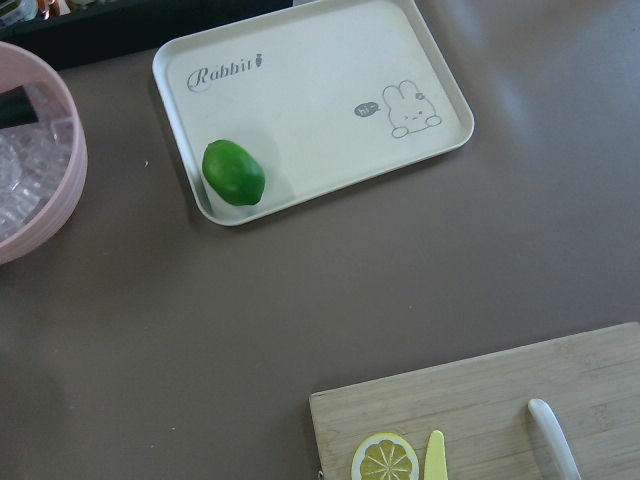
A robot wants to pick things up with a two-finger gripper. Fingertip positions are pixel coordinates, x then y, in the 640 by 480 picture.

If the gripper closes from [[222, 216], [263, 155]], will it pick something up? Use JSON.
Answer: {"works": true}

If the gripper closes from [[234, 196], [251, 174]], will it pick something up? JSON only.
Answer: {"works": false, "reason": "too_narrow"}

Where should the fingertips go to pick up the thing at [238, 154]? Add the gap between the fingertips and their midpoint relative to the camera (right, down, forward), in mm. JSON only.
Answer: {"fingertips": [[207, 201], [259, 157]], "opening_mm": 69, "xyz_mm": [-85, -62, 461]}

